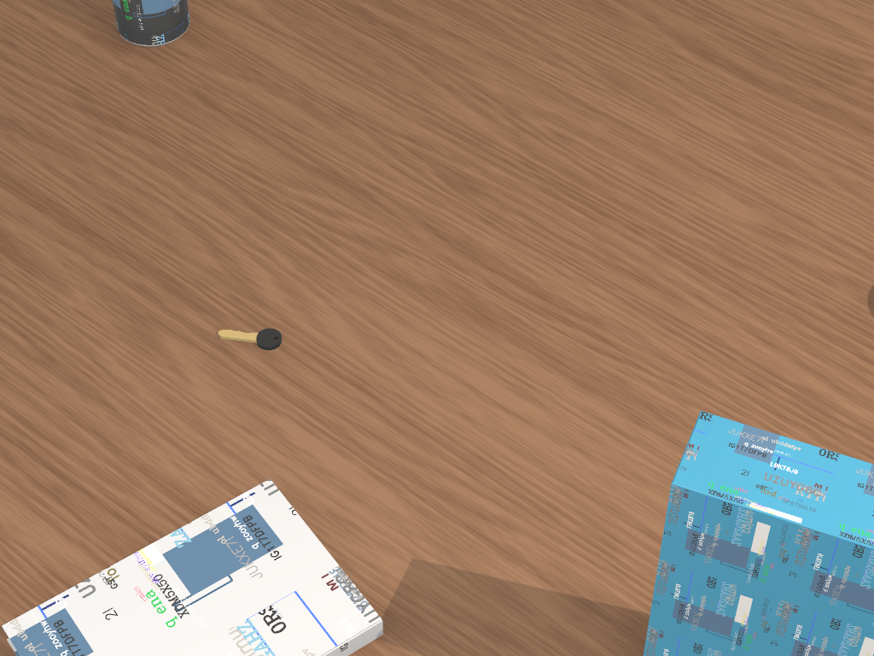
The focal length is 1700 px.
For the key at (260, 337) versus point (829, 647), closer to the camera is point (829, 647).
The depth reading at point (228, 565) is 1.146m.
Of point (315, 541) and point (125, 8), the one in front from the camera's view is point (315, 541).
